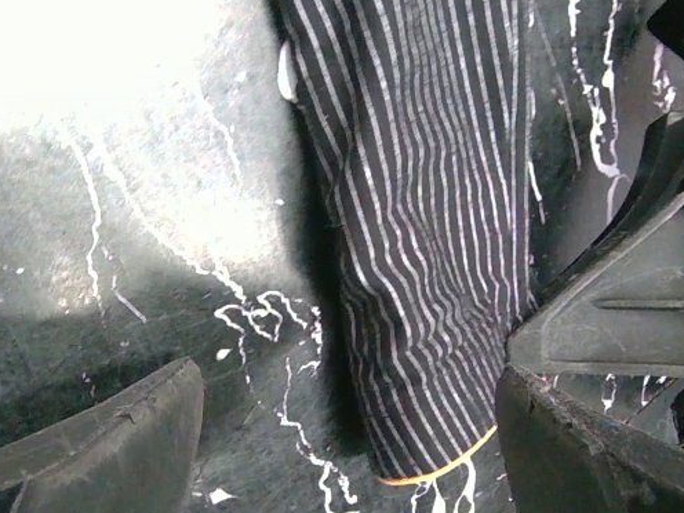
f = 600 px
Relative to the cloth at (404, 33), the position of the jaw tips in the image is lower.
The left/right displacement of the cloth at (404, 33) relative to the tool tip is 1.5 centimeters right.
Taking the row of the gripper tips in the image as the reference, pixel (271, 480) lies below it.
